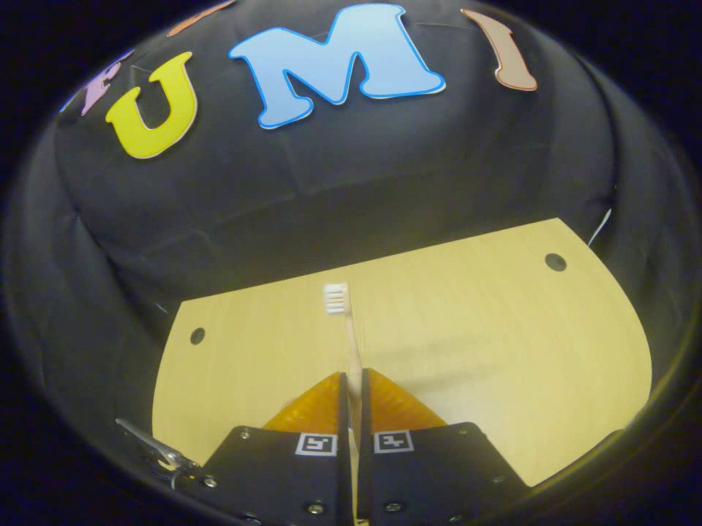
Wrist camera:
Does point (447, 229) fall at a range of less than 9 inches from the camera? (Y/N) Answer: N
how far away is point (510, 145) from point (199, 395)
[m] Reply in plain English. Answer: Point (199, 395) and point (510, 145) are 0.911 metres apart.
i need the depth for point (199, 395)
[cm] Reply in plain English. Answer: The camera is separated from point (199, 395) by 34.7 centimetres.
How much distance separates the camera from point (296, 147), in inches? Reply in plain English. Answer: From the lens, point (296, 147) is about 16.6 inches away.
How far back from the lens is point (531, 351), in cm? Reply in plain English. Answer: The camera is separated from point (531, 351) by 27.3 centimetres.
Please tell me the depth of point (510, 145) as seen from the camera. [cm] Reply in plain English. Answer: The estimated depth of point (510, 145) from the camera is 39.4 centimetres.
